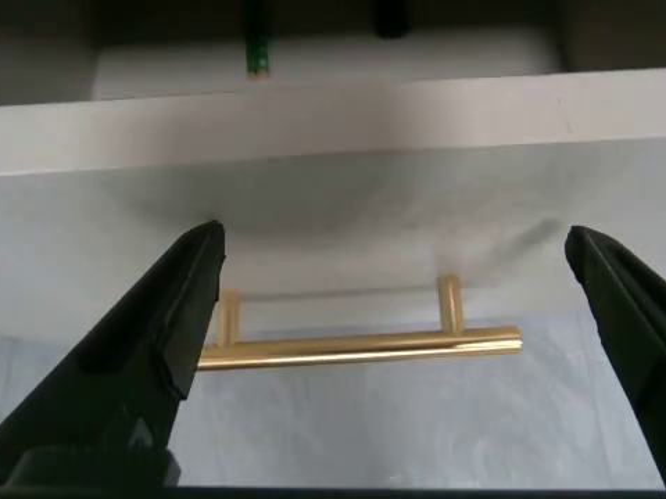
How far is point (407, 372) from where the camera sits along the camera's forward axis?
64.3cm

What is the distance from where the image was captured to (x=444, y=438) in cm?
61.4

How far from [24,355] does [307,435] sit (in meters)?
0.459

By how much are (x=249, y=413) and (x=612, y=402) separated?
51.2 centimetres

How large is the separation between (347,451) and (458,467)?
0.153 meters

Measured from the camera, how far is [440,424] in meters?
0.620

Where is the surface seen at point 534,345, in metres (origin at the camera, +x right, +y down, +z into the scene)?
(0.292, 0.140, 0.635)

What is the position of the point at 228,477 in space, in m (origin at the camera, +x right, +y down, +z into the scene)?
(-0.141, 0.310, 0.624)

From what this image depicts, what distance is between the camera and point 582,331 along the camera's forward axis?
24.96 inches

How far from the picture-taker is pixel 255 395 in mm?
660

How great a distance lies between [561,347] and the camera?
63.2 cm

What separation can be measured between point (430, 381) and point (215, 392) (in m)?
0.310

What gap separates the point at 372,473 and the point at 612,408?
1.135ft

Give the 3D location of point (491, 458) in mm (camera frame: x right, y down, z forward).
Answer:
(217, 285, 601)

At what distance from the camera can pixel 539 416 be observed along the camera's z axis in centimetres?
60.9

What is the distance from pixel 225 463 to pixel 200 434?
0.054 metres

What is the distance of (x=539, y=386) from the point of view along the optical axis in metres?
0.620

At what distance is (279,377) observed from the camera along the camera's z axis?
66.2 centimetres
